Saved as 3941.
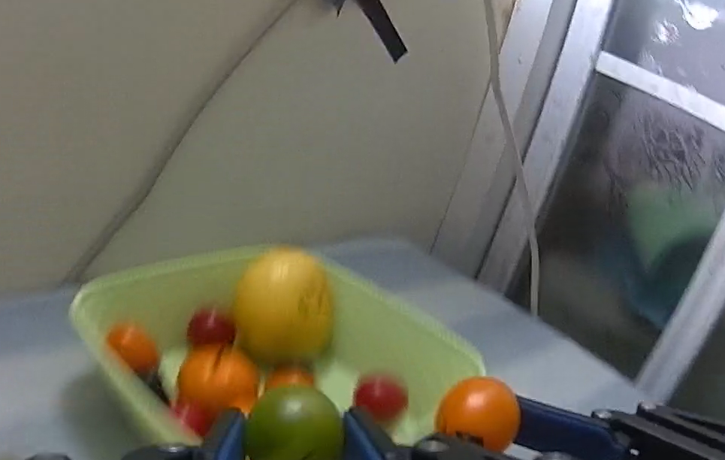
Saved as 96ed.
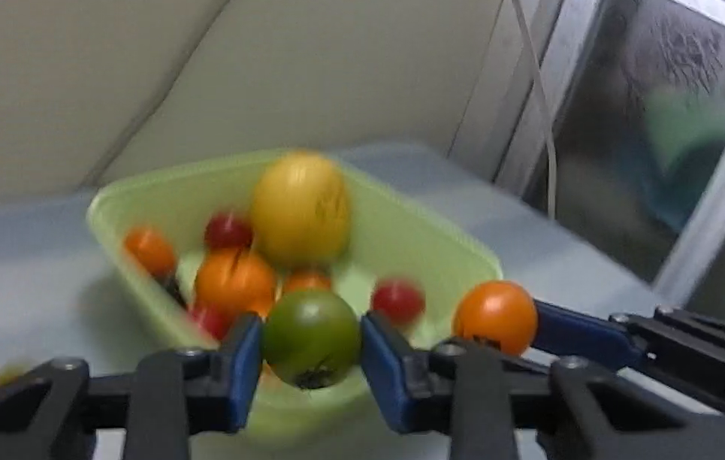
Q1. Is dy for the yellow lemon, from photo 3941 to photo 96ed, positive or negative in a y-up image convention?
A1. Positive

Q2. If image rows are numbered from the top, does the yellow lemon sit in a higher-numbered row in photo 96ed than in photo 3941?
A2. No

